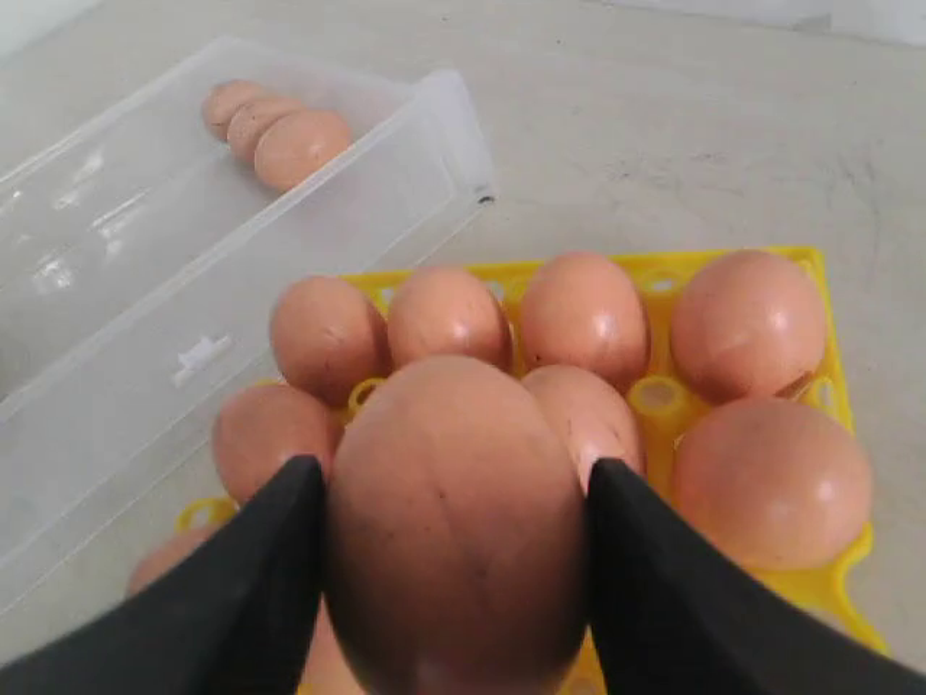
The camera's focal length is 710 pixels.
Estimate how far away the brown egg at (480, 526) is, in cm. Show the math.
Actual size: about 3.6 cm
Endpoints: (329, 526), (583, 526)
Size in the image = 583 - 329 = 254 px
Depth = focal length * actual size / size in the image = 710 * 3.6 / 254 = 10.1 cm
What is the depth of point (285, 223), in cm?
30.1
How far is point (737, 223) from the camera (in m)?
0.311
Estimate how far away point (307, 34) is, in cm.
61.1
